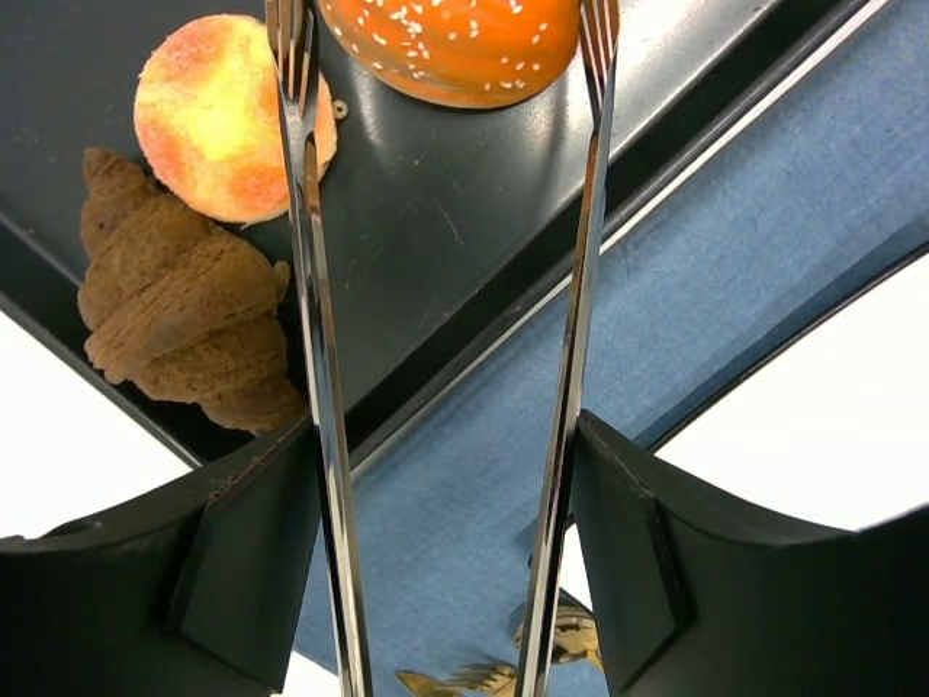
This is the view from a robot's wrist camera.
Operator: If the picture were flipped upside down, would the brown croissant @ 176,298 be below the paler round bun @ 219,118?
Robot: no
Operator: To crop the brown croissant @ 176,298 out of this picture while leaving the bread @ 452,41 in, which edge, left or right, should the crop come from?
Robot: left
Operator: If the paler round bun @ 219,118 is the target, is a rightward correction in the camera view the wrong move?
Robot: yes
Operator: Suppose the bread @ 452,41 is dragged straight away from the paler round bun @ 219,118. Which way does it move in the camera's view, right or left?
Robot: right
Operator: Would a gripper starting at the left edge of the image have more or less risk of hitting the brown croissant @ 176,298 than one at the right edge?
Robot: more
